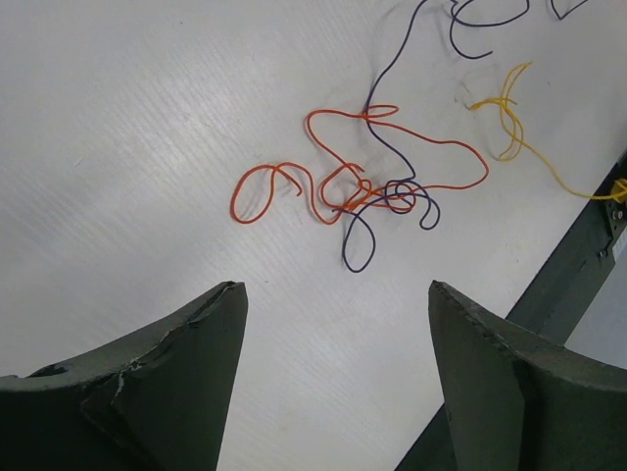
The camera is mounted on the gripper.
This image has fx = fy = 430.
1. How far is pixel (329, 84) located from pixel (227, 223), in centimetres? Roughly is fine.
around 11 centimetres
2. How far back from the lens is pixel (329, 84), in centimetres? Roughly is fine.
around 28 centimetres
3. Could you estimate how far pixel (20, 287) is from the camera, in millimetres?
around 215 millimetres
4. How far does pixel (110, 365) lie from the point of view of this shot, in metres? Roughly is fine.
around 0.08 metres
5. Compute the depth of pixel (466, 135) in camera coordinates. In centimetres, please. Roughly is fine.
around 36 centimetres
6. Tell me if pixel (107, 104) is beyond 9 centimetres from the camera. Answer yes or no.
yes
